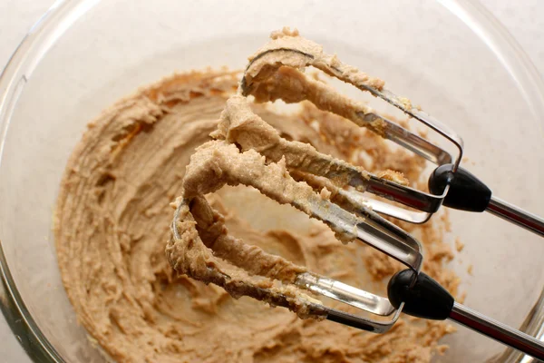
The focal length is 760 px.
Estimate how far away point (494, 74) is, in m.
0.325
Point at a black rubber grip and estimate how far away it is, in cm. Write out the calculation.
Pixel: (420, 296)
Edges: (389, 281), (451, 310)
Span in pixels = √((451 - 389)² + (310 - 281)²) = 68 px
Real span ≈ 2.3 cm
Depth = focal length × real span / span in pixels = 760 × 2.3 / 68 = 25.7 cm
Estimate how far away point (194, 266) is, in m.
0.259
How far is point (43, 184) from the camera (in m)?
0.315
